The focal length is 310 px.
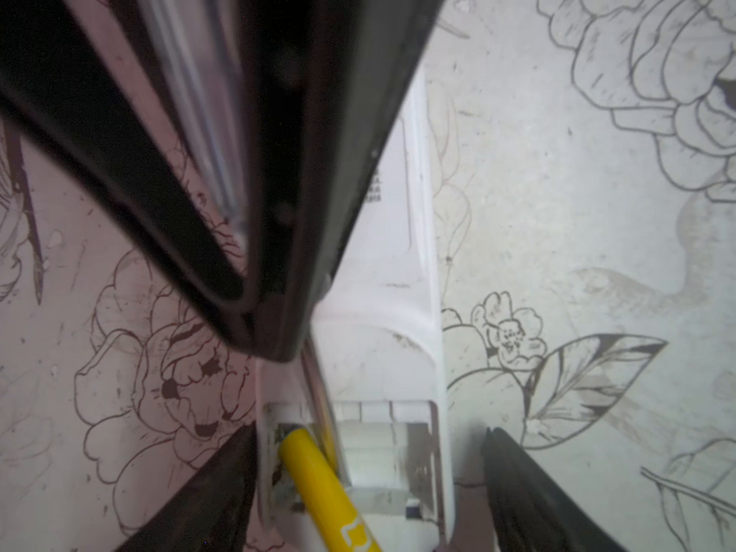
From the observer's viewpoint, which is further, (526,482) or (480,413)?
(480,413)

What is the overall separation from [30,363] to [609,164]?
22.1cm

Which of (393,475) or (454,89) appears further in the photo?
(454,89)

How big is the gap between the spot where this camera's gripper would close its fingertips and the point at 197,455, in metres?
0.061

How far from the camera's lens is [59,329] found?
12.1cm

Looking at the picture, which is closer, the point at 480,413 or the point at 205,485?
the point at 205,485

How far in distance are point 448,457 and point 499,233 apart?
6.6 centimetres

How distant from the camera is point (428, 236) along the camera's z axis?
0.298 feet

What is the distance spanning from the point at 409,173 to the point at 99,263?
0.403 feet

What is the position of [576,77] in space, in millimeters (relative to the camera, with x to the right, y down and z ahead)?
(72, -64, 105)

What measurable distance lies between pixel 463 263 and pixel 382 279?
1.27 inches

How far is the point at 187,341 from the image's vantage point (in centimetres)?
11.4

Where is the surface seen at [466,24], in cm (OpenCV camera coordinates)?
(3.6, -8.7, 11.2)

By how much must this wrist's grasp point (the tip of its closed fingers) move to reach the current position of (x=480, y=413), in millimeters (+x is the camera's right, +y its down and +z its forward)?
(36, -8, 4)

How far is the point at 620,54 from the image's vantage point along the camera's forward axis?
0.341 feet

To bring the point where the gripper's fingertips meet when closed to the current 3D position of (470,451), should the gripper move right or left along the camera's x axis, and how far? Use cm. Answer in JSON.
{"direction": "right", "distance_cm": 3.3}

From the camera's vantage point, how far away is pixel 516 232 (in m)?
0.103

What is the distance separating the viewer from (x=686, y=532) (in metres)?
0.090

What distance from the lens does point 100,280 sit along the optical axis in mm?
121

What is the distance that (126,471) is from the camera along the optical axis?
112 mm

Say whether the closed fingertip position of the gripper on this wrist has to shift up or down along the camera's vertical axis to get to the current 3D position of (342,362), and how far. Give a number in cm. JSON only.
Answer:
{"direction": "up", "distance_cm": 2.6}

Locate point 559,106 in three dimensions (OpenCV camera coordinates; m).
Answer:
(0.066, -0.055, 0.105)

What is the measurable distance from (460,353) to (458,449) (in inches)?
1.10

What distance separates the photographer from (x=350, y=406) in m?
0.088

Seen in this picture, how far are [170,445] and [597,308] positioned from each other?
0.491ft
